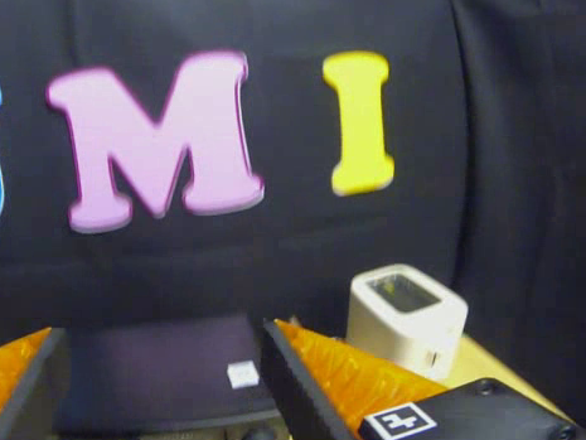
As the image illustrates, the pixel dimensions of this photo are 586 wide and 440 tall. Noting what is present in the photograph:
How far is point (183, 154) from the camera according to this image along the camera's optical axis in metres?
0.708

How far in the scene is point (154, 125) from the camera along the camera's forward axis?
2.193 ft

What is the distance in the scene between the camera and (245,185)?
0.776m

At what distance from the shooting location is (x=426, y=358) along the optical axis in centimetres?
58.6

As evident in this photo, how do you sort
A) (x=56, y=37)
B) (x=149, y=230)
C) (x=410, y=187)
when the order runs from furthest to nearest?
(x=410, y=187)
(x=149, y=230)
(x=56, y=37)

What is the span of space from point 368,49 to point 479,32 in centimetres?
33.7

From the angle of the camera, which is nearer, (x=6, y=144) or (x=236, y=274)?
(x=6, y=144)

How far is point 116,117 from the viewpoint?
63.7 cm

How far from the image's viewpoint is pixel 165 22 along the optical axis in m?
0.619

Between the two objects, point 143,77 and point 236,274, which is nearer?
point 143,77

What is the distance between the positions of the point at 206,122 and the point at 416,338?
55.5 centimetres

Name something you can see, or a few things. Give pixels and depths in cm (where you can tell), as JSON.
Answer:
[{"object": "dark toaster oven", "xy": [163, 411]}, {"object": "small white box-shaped appliance", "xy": [407, 319], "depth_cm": 58.1}]

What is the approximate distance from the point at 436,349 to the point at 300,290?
39.1cm

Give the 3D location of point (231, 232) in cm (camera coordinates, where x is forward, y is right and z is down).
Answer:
(79.7, -12.0, 2.9)

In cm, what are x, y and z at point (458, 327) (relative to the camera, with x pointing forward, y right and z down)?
(59.2, 27.8, 20.3)

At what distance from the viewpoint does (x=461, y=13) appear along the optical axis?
2.790 ft

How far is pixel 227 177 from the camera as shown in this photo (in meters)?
0.755

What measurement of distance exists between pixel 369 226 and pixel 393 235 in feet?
0.271
